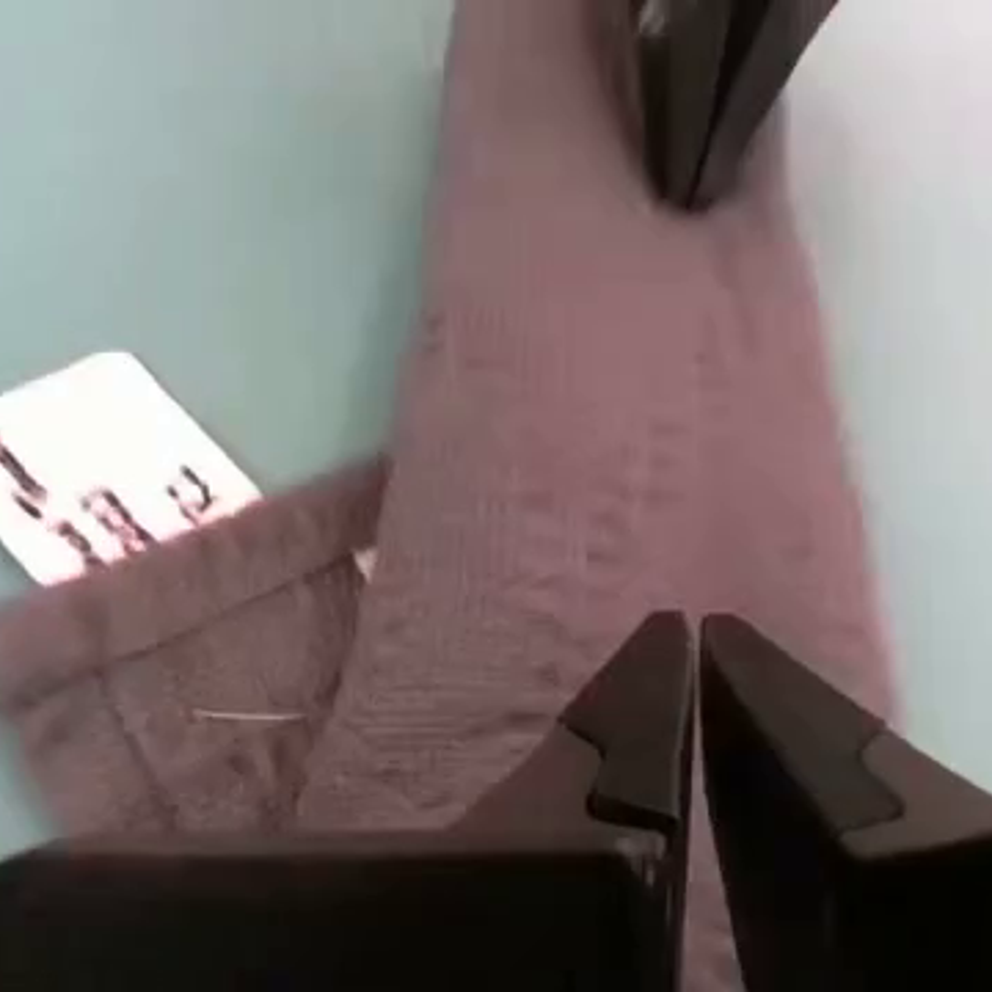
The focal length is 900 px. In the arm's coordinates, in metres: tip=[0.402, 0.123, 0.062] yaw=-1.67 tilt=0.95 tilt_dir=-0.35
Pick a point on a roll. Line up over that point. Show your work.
Roll: at (599, 469)
Where the gripper would land: (533, 794)
Error right in the image ≈ 0.001 m
Error up in the image ≈ 0.052 m
Image right, in the arm's axes = (cos(yaw), sin(yaw)) = (cos(-1.67), sin(-1.67)) = (-0.099, -0.995)
Image up, in the arm's axes = (-sin(yaw), cos(yaw)) = (0.995, -0.099)
Move = error right × image right + error up × image up = 0.001 × (-0.099, -0.995) + 0.052 × (0.995, -0.099) = (0.052, -0.006) m
New position = tip + move = (0.402, 0.123) + (0.052, -0.006) = (0.454, 0.117) m
Length of the move = √(0.052² + (-0.006)²) = 0.052 m
Lined up before the move (within 0.02 m)? 0.052 ≥ 0.02, so no
